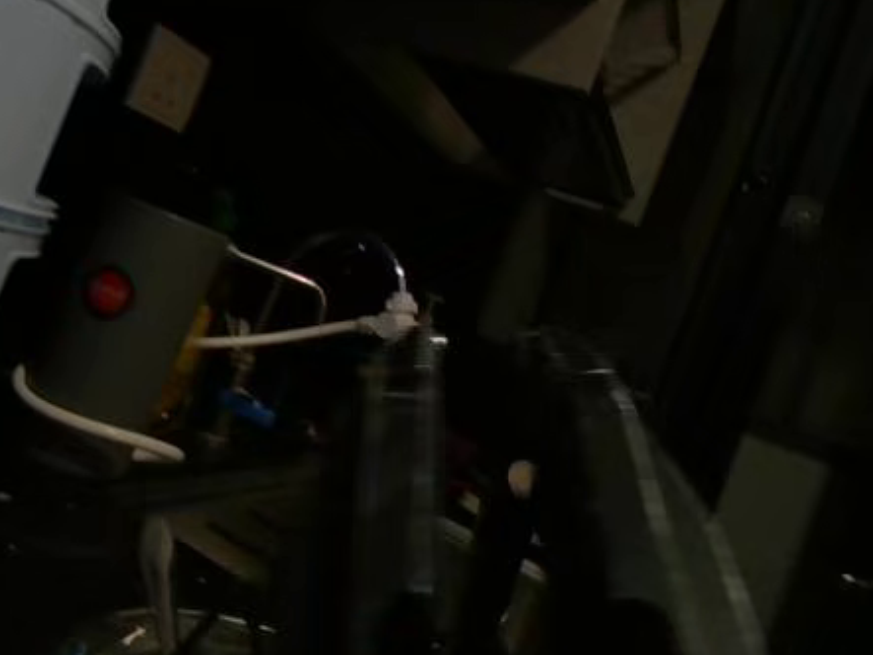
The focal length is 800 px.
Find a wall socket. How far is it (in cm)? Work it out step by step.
Location: (170, 75)
Endpoints: (154, 118), (184, 41)
Apparent size = sqrt((184 - 154)^2 + (118 - 41)^2) = 83 px
Real size: about 8.5 cm
Depth = focal length * real size / apparent size = 800 * 8.5 / 83 = 81.9 cm
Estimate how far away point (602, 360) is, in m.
0.088
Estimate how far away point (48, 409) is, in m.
0.641
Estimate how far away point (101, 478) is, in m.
0.679
